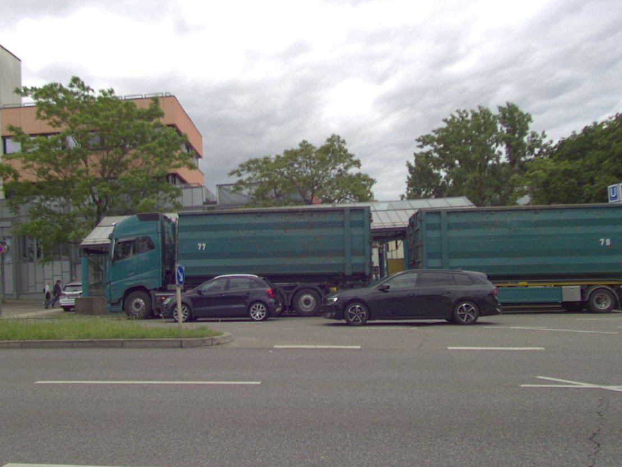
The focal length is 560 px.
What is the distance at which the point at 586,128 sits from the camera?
205ft

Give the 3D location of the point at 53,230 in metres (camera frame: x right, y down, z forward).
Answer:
(-18.88, -0.18, 39.50)

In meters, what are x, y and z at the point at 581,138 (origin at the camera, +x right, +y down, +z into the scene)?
(28.41, -9.68, 62.24)

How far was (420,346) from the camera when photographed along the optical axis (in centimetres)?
989

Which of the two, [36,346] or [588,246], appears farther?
[588,246]

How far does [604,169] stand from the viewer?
55.5 metres

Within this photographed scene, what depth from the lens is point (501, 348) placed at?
961 cm

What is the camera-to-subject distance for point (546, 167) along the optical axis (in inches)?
2371

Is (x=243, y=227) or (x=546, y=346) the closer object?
(x=546, y=346)

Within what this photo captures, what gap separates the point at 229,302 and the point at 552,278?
1149 centimetres

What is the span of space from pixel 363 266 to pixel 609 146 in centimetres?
4888

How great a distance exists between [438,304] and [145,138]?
87.1 feet

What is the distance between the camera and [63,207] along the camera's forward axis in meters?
35.0

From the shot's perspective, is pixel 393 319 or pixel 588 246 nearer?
pixel 393 319

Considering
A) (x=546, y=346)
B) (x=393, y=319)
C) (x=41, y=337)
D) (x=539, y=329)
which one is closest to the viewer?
(x=546, y=346)

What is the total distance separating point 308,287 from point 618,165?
4462 centimetres

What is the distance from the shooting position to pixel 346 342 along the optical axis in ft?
33.6

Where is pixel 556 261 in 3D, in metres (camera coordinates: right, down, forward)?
(8.30, 0.95, 19.92)

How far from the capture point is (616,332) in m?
12.0

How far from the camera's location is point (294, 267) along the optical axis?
65.9ft

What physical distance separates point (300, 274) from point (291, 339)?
9472 mm

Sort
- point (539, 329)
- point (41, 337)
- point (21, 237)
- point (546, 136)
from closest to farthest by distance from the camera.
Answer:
point (41, 337), point (539, 329), point (21, 237), point (546, 136)

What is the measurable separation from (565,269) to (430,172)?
52.1 meters
